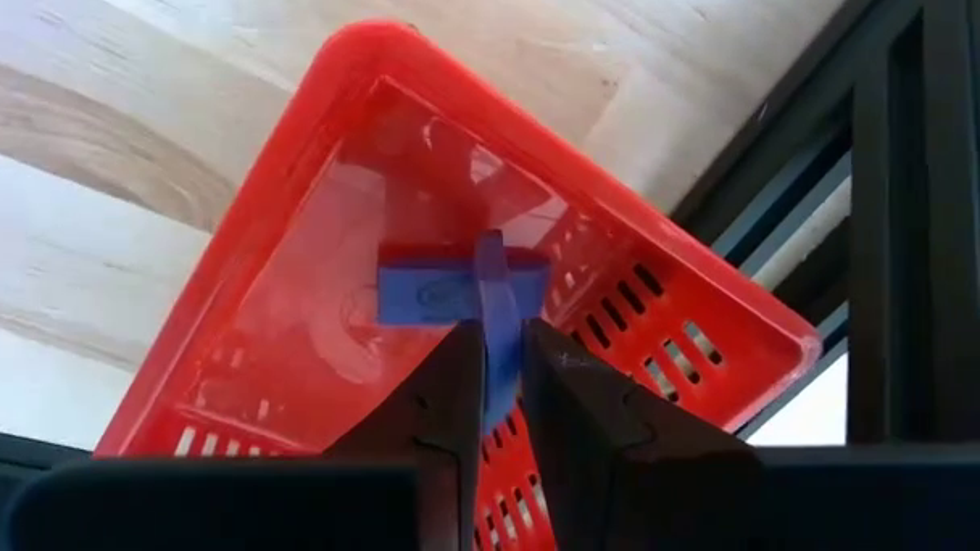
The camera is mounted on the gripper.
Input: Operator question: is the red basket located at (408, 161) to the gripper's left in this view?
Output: yes
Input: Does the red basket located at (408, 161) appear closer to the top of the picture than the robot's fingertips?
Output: Yes.
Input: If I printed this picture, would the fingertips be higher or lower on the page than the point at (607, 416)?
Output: The fingertips are higher in the picture.
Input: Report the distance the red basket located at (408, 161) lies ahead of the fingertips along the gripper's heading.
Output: 3.0 cm or so.
